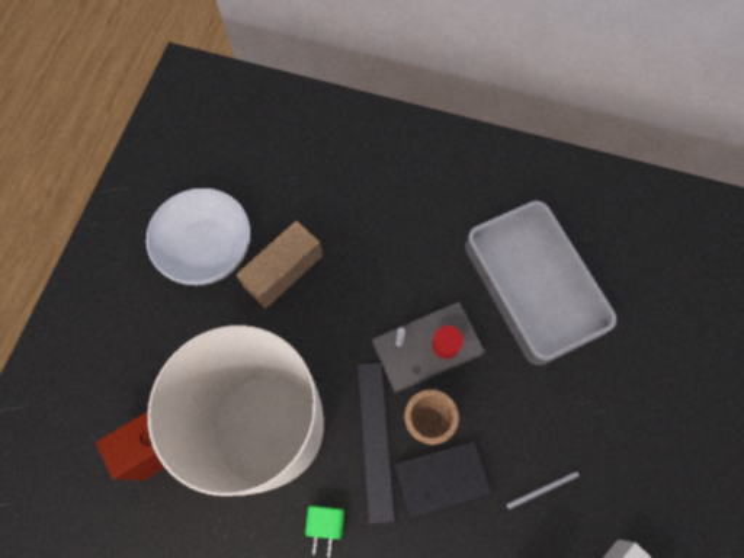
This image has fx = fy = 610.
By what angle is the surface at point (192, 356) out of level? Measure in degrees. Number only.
89
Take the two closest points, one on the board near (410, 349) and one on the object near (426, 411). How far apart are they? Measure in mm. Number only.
17
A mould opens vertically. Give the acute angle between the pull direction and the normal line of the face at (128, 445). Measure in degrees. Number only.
0
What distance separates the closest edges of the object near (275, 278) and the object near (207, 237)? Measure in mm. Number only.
11
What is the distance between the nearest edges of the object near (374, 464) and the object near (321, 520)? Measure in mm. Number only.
21
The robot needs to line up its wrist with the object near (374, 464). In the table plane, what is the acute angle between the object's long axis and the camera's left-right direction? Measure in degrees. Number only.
86
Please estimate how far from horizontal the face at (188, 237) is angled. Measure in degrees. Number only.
1
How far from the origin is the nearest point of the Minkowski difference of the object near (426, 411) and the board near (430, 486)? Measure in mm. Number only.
10
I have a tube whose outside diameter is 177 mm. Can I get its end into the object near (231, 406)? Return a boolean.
False
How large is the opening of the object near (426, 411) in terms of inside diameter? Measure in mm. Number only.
37
